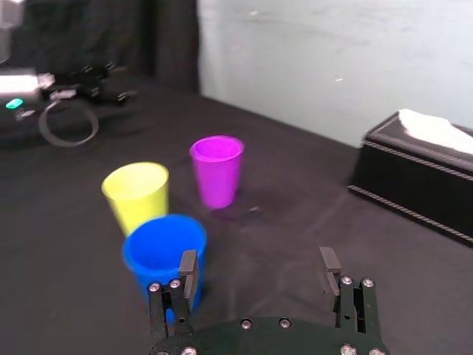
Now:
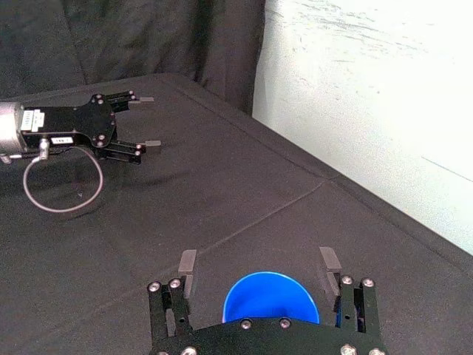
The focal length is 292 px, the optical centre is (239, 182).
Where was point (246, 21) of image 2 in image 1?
[186, 25]
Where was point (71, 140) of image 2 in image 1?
[74, 92]
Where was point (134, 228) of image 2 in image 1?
[125, 153]
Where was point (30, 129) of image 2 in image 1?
[45, 84]
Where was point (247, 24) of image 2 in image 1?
[187, 27]
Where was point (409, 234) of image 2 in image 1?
[312, 138]
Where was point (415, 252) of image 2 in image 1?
[315, 145]
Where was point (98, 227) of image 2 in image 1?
[98, 156]
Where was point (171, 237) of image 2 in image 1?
[152, 154]
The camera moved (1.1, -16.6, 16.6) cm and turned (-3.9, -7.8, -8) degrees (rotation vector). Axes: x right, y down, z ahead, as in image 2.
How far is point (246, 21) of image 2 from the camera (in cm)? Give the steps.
Same point in image 1: (186, 25)
Lens distortion: small
With the camera's turn undone = (186, 25) rotated by (3.9, 7.8, 8) degrees = (249, -3)
Disparity in y = -3 - 21 = -24 px
Pixels from centre = -3 - 182 = -185 px
Depth = (focal length * move down - pixels from centre * move ahead) / disparity = (292 * (-16.6) - (-185) * 16.6) / (-24) = (-4847.2 - (-3071)) / (-24) = -1776.2 / (-24) = 74.0 cm
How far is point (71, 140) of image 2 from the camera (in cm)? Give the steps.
Same point in image 1: (74, 92)
Lens distortion: small
With the camera's turn undone = (74, 92) rotated by (3.9, 7.8, 8) degrees = (134, 57)
Disparity in y = 57 - 140 = -83 px
Pixels from centre = 57 - 182 = -125 px
Depth = (focal length * move down - pixels from centre * move ahead) / disparity = (292 * (-16.6) - (-125) * 16.6) / (-83) = (-4847.2 - (-2075)) / (-83) = -2772.2 / (-83) = 33.4 cm
